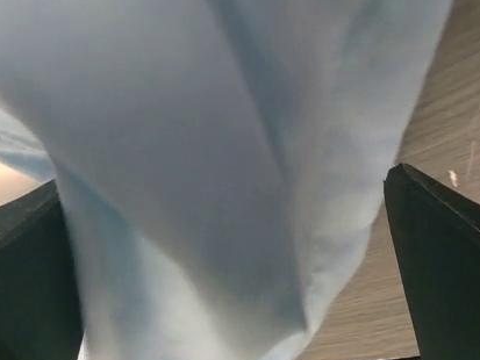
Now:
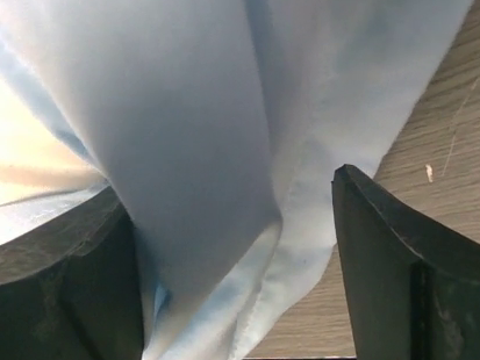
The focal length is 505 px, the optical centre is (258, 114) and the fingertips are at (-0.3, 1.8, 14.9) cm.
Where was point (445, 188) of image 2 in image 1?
[471, 190]
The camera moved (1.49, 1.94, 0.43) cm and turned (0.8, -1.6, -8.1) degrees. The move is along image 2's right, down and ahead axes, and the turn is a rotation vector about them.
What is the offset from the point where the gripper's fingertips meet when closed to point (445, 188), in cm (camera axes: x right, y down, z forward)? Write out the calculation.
In image 1: (471, 190)
Lens distortion: small
With the camera's turn undone = (471, 190) rotated by (-0.8, 1.6, 8.1) degrees = (475, 229)
Parallax in y = 229 - 188 = 41 px
Pixels from centre = 229 - 114 = 115 px
Depth = (focal length * move down - pixels from centre * move ahead) / parallax = (505 * 1.94 - 115 * 0.43) / 41 = (979.7 - 49.45) / 41 = 930.25 / 41 = 22.7 cm
Right of the camera = (x - centre x) * depth / focal length = (445 - 258) * 22.7 / 505 = 8.4 cm
Down from the camera = (y - centre y) * depth / focal length = (188 - 114) * 22.7 / 505 = 3.3 cm
Offset = (right, down, depth) - fingertips = (8.4, 3.3, 22.7) - (-0.3, 1.8, 14.9) = (8.7, 1.5, 7.8) cm
Is that point where the fingertips would close? no
